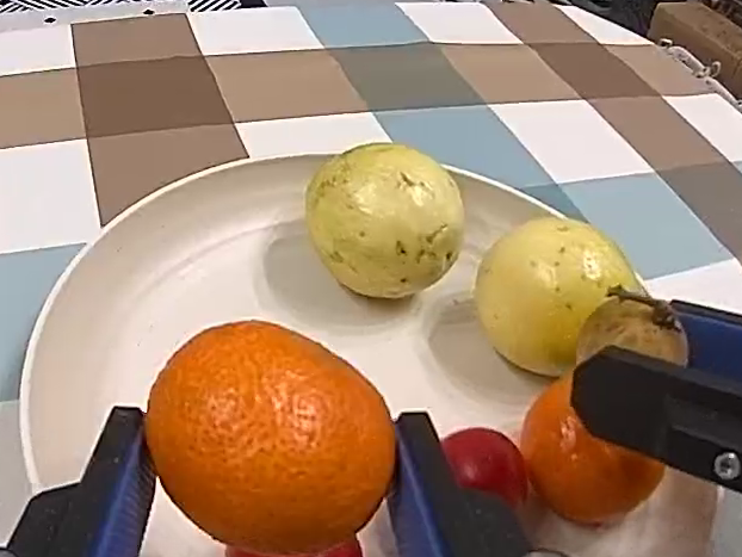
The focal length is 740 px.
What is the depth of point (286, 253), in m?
0.298
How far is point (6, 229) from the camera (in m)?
0.309
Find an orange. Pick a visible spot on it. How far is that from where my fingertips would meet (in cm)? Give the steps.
Where the fingertips would meet: pixel (268, 432), depth ≈ 13.1 cm
Orange: pixel (270, 435), depth ≈ 10.8 cm
Forward = object depth − fingertip depth = 10.8 − 13.1 = -2.3 cm
Right of the fingertips ≈ 0.0 cm
Down from the fingertips ≈ -0.6 cm
Distance = √(forward² + right² + down²) = √((-2.3)² + 0.0² + (-0.6)²) = 2.4 cm
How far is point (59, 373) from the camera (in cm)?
22.8
